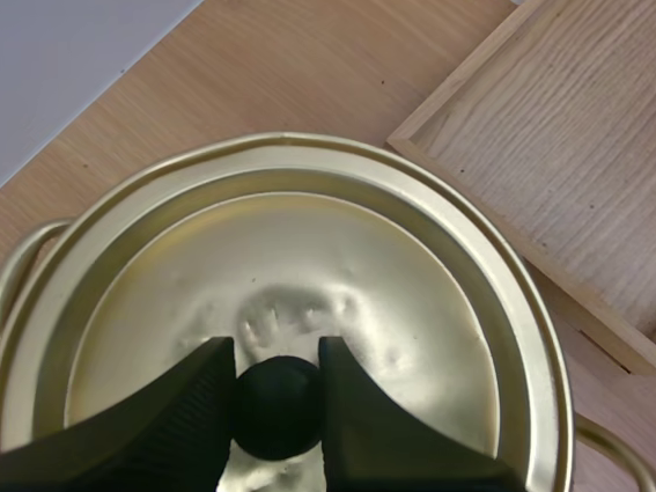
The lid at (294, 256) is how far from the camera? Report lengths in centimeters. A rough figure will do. 15 cm
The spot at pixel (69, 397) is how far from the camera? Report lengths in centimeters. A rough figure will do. 14 cm
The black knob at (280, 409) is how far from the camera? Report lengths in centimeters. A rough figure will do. 12 cm
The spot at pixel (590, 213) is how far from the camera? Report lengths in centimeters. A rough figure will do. 22 cm
